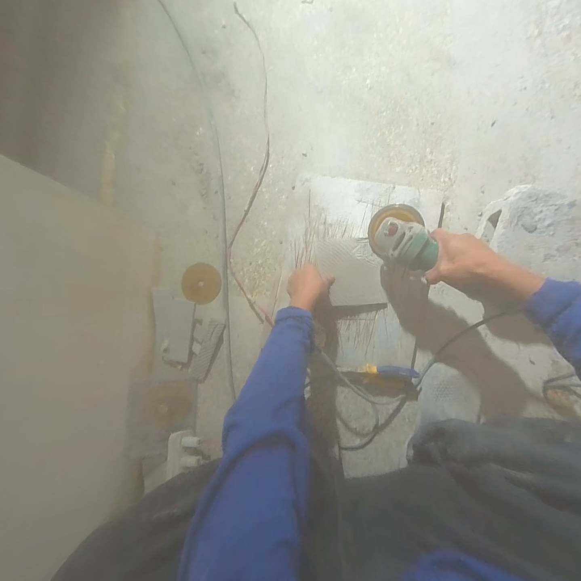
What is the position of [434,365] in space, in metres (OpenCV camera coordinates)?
(0.305, 0.159, 0.537)

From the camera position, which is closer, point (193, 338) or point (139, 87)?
point (193, 338)

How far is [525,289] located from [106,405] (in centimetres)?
70.0

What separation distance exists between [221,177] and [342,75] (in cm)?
40.4

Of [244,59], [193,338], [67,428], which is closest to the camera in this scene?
[67,428]

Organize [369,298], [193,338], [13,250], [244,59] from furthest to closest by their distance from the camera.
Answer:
1. [244,59]
2. [193,338]
3. [369,298]
4. [13,250]

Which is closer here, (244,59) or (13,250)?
(13,250)

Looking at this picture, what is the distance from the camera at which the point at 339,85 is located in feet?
2.117

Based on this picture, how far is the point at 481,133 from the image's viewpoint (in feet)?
1.929

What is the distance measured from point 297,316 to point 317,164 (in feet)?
1.407

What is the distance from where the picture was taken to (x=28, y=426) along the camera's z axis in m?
0.320

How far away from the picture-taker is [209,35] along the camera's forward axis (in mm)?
710

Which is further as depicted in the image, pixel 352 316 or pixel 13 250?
pixel 352 316

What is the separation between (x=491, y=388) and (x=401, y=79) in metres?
0.749

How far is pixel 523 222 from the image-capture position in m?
0.469

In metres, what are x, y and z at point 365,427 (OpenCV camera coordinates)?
(0.167, 0.303, 0.561)

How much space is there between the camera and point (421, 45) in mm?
630

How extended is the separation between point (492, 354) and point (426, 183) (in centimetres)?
40.6

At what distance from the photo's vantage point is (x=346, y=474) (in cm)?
55.0

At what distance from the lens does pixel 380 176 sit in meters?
0.607

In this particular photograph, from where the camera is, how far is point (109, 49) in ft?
2.416

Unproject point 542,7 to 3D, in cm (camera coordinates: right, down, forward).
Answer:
(59.9, -67.2, 60.1)

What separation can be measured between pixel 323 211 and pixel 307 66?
0.409 metres
